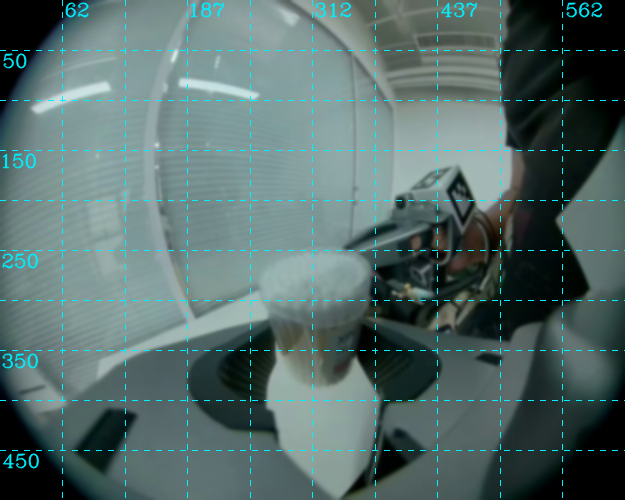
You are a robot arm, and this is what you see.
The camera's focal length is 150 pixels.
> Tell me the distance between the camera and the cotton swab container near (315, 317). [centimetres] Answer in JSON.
{"value_cm": 5.3}
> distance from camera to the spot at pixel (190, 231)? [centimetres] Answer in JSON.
{"value_cm": 37.4}
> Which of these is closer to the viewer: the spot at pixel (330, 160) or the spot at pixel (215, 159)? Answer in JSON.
{"value": "spot at pixel (215, 159)"}
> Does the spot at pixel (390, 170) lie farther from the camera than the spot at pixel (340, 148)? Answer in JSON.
{"value": true}
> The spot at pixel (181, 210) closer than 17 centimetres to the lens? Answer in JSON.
{"value": false}
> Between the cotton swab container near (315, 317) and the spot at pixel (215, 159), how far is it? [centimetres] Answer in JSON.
{"value_cm": 53.2}
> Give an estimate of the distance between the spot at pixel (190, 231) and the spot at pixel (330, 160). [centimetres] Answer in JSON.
{"value_cm": 73.6}
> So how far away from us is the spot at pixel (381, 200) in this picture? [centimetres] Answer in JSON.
{"value_cm": 143.5}
